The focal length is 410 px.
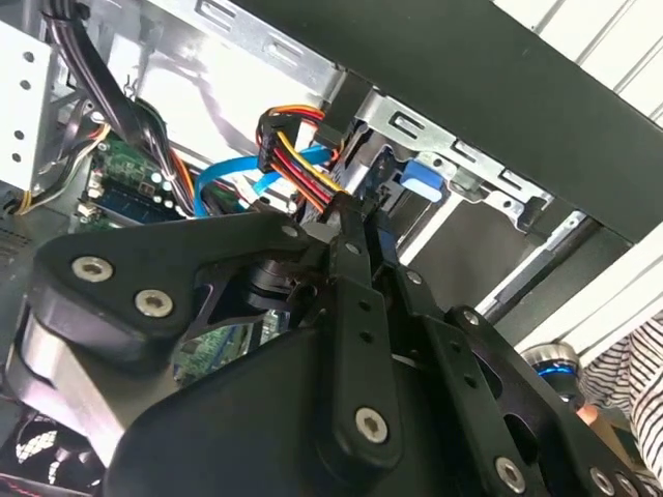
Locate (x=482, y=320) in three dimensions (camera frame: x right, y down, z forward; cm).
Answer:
(4.5, 2.2, 12.0)

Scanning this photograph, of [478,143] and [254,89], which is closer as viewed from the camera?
[478,143]

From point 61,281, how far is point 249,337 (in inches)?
11.53

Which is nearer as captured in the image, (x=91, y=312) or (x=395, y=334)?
(x=91, y=312)

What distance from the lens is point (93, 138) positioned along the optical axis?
0.28 meters

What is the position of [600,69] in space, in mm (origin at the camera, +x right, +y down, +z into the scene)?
(194, -127, 292)

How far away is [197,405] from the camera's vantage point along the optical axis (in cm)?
6.1

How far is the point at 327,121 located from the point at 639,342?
24.32 inches

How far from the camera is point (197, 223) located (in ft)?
0.32

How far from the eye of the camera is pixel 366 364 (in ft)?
0.24

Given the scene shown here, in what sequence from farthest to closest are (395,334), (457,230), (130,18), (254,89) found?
1. (254,89)
2. (457,230)
3. (130,18)
4. (395,334)

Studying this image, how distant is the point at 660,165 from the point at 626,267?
0.30 meters

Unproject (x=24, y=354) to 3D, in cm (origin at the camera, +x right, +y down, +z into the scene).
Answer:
(-5.3, 1.9, 7.1)

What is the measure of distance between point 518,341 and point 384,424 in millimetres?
149

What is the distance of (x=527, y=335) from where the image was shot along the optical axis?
0.19 metres

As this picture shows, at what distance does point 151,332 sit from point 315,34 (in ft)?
0.32

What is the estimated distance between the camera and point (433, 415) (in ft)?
0.26

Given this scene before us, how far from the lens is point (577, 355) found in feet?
1.48

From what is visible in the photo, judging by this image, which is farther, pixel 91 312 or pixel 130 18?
pixel 130 18

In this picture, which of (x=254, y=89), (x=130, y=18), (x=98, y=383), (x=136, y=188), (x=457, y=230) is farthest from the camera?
(x=136, y=188)

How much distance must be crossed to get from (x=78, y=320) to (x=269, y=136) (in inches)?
4.28

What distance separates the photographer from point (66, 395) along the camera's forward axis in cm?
6.7

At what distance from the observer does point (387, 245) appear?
138mm
